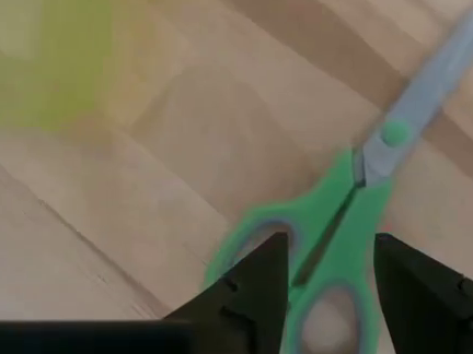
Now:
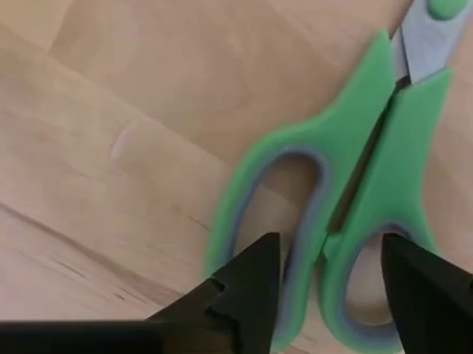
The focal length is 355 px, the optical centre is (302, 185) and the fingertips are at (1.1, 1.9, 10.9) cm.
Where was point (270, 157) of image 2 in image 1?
[260, 222]
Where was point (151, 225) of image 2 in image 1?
[168, 257]
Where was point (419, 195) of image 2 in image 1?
[364, 265]
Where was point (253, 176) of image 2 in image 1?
[246, 233]
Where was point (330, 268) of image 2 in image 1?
[290, 313]
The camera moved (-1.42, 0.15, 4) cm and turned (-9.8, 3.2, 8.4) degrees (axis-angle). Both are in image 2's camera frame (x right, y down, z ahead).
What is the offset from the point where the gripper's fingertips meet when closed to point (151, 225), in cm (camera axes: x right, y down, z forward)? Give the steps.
Same point in image 1: (168, 257)
Lens distortion: small
With the camera's turn undone = (168, 257) rotated by (9.8, -3.2, -8.4) degrees = (156, 216)
Shift in y = 216 - 225 = -9 px, too small to triangulate
Depth by eye ≈ 10.8 cm
Right of the camera = (x - centre x) · depth / focal length = (151 - 302) · 10.8 / 355 = -4.6 cm
Down from the camera = (y - centre y) · depth / focal length = (225 - 185) · 10.8 / 355 = 1.2 cm
Offset = (right, down, depth) - fingertips = (-4.6, 1.2, 10.8) - (1.1, 1.9, 10.9) = (-5.7, -0.7, -0.1) cm
Between the fingers? no
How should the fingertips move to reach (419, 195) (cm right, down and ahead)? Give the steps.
Same point in image 1: (364, 265)
Lens distortion: small
With the camera's turn undone = (364, 265) rotated by (9.8, -3.2, -8.4) degrees = (349, 195)
Shift in x = 349 - 419 = -70 px
Pixels from centre = 349 - 302 = 47 px
Depth = (focal length · move right - pixels from centre · move ahead) / shift = (355 · (-1.42) - 47 · 4) / (-70) = (-504.1 - 188) / (-70) = -692.1 / (-70) = 9.9 cm
Right of the camera = (x - centre x) · depth / focal length = (419 - 302) · 9.9 / 355 = 3.3 cm
Down from the camera = (y - centre y) · depth / focal length = (195 - 185) · 9.9 / 355 = 0.3 cm
Offset = (right, down, depth) - fingertips = (3.3, 0.3, 9.9) - (1.1, 1.9, 10.9) = (2.2, -1.6, -1.0) cm
Between the fingers? no
